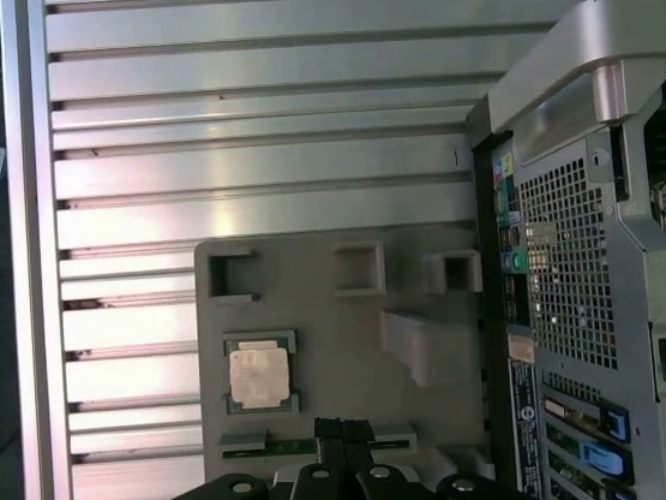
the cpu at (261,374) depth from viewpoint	0.346 meters
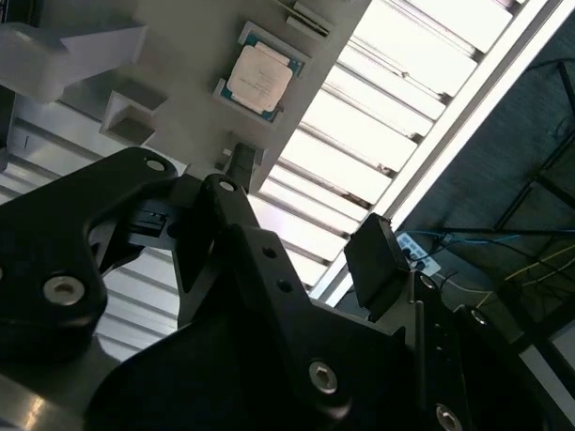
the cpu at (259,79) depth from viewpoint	0.292 meters
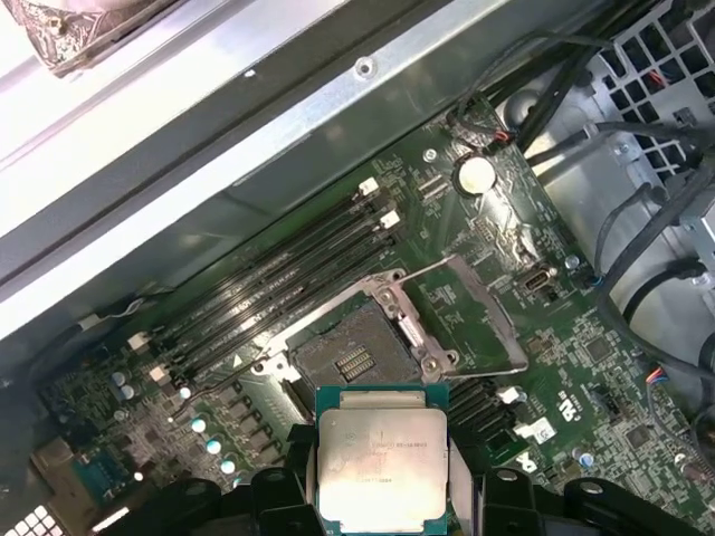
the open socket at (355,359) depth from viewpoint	0.252 meters
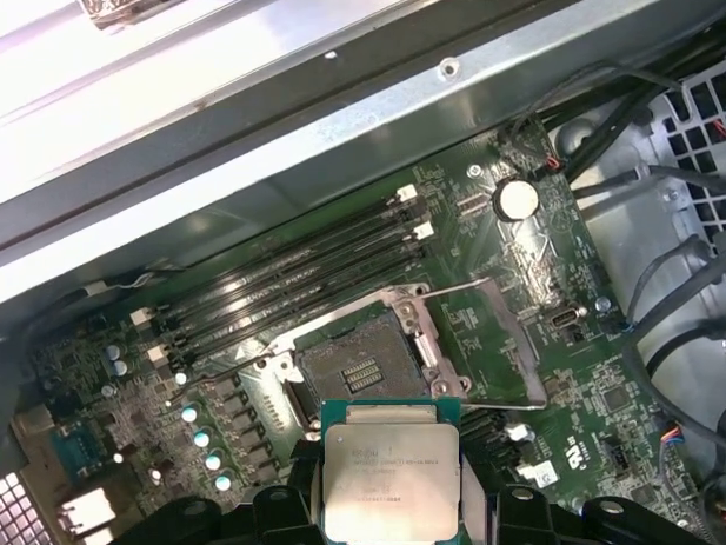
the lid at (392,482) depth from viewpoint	0.140 meters
